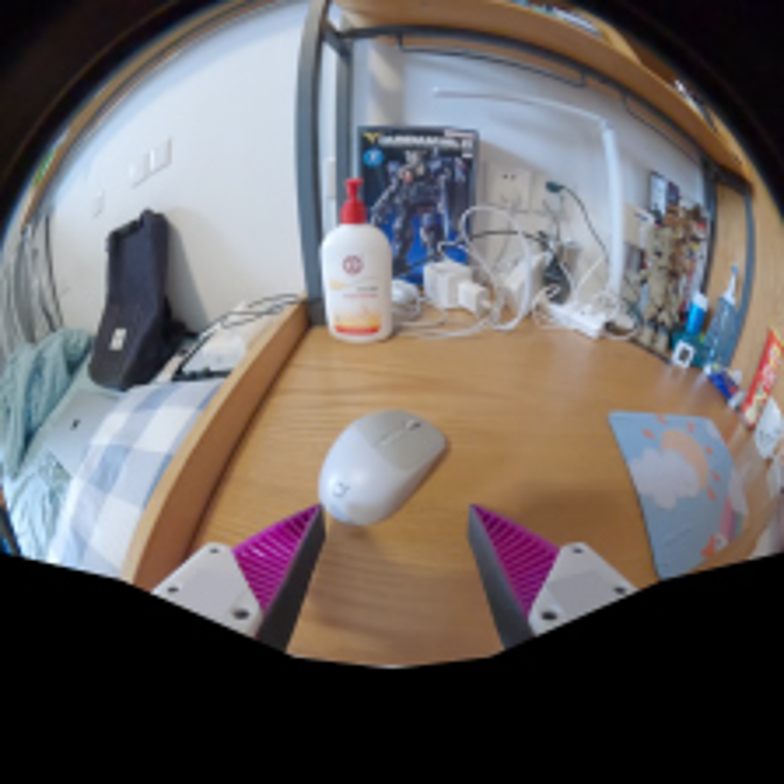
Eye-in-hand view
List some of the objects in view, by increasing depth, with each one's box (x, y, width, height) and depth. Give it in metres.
white computer mouse: [318, 410, 130, 115], 0.210 m
white pump bottle: [322, 178, 70, 165], 0.313 m
black model kit box: [357, 126, 123, 158], 0.402 m
white power strip: [546, 301, 60, 39], 0.404 m
white power adapter: [500, 252, 46, 63], 0.408 m
white power adapter: [458, 280, 32, 35], 0.429 m
white power adapter: [424, 259, 48, 49], 0.441 m
white cable: [406, 206, 126, 134], 0.469 m

